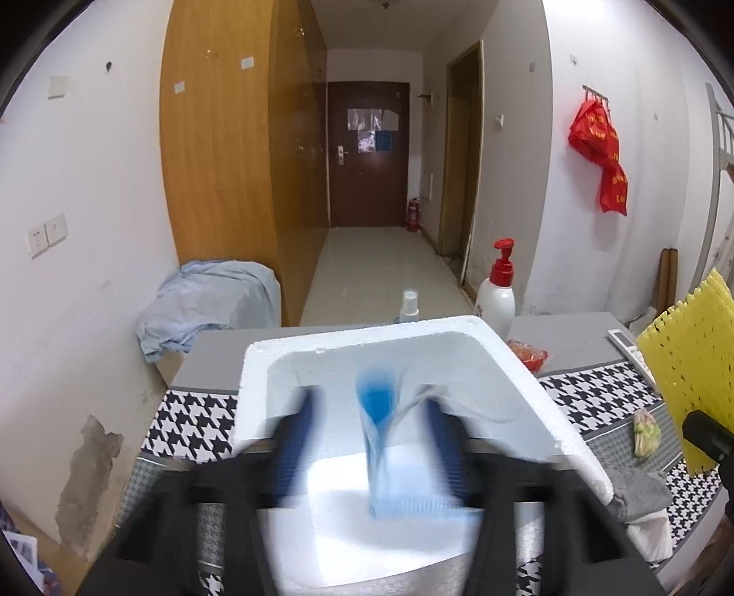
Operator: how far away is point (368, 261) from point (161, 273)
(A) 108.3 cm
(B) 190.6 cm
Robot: (B)
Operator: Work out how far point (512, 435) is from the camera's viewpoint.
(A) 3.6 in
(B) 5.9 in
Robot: (B)
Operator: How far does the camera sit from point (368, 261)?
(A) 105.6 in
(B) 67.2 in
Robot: (A)
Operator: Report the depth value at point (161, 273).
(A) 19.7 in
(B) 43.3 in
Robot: (B)
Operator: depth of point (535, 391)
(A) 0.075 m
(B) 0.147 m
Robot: (B)
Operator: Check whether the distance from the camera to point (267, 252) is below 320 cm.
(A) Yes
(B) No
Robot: (A)
